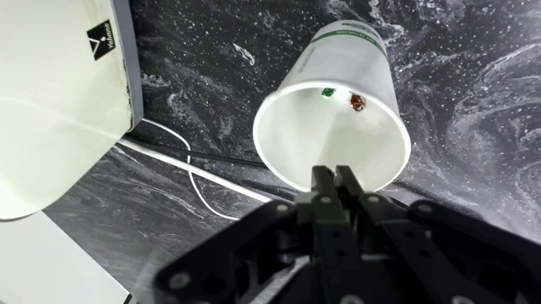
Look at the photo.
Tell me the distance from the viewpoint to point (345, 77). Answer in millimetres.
153 millimetres.

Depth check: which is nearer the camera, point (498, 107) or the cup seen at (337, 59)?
The cup seen at (337, 59).

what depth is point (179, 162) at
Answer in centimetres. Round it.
40 centimetres.

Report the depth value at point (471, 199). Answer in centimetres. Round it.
33 centimetres.

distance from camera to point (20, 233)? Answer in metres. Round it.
0.65 metres.

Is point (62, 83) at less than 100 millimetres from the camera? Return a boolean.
False

